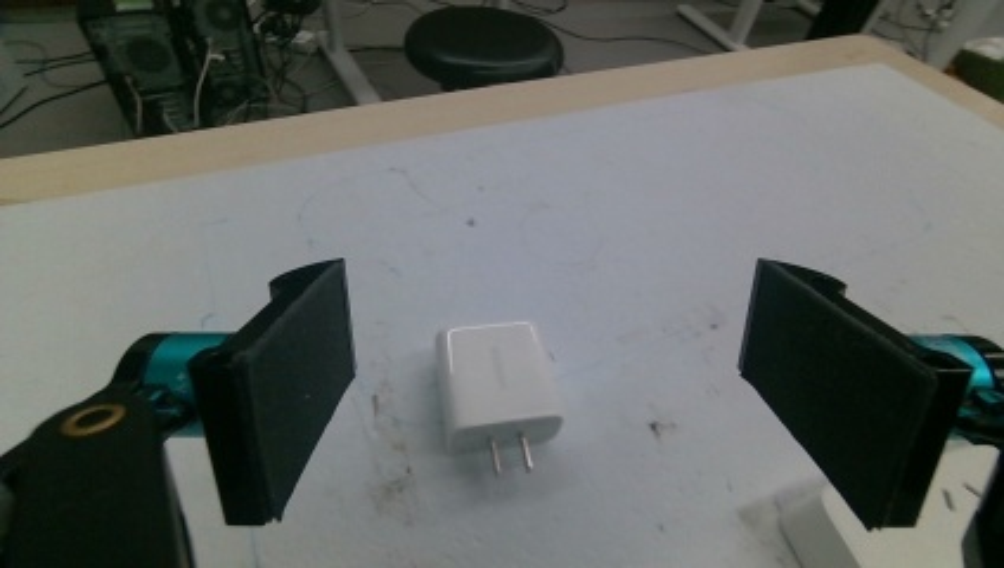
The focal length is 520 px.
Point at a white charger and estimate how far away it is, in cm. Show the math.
Location: (496, 379)
Edges: (492, 326), (505, 443)
Size in pixels = √((505 - 492)² + (443 - 326)²) = 118 px
Real size ≈ 5.0 cm
Distance from the camera = focal length · real size / size in pixels = 520 · 5.0 / 118 = 22.0 cm
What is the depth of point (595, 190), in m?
0.346
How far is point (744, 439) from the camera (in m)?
0.237
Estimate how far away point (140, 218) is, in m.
0.285
